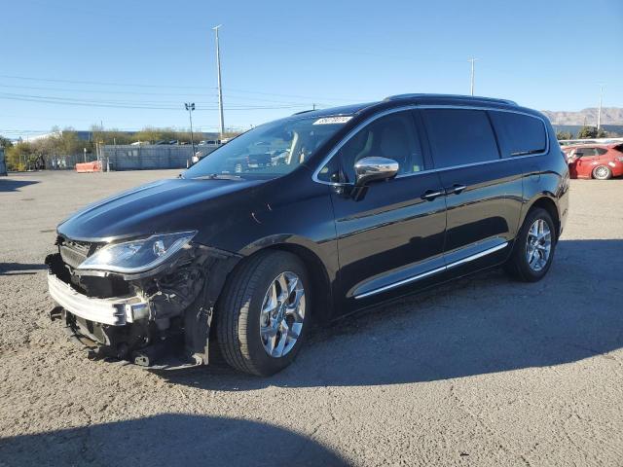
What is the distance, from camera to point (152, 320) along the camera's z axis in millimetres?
2891

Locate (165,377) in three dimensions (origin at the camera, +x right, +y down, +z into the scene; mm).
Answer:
(-974, 968, 3391)

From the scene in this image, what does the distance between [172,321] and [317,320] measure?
117cm

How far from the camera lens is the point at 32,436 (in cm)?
270

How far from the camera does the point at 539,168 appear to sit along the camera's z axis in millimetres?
5523

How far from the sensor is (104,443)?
265 cm

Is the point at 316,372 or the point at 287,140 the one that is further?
the point at 287,140

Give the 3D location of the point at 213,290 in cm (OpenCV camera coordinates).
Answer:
(-58, 34, 303)

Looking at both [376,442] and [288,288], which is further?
[288,288]

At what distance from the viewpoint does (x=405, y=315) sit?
4.54 metres

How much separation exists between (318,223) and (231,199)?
24.8 inches

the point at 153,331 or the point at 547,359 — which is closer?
the point at 153,331

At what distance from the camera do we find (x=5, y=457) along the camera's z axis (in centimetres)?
251

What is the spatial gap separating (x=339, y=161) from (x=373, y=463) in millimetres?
2122

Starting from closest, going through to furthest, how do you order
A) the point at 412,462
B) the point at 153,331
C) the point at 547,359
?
the point at 412,462 → the point at 153,331 → the point at 547,359

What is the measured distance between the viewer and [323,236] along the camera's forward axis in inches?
138

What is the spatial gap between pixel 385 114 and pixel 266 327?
2.04 m

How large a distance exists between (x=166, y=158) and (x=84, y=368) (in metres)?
73.6

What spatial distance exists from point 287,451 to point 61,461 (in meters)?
1.11

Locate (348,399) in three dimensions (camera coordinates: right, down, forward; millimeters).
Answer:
(223, 1012, 3088)

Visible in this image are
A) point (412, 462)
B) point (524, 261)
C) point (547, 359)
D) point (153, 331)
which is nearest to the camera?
point (412, 462)

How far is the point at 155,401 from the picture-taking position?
3086mm

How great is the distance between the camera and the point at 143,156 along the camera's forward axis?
70812 mm
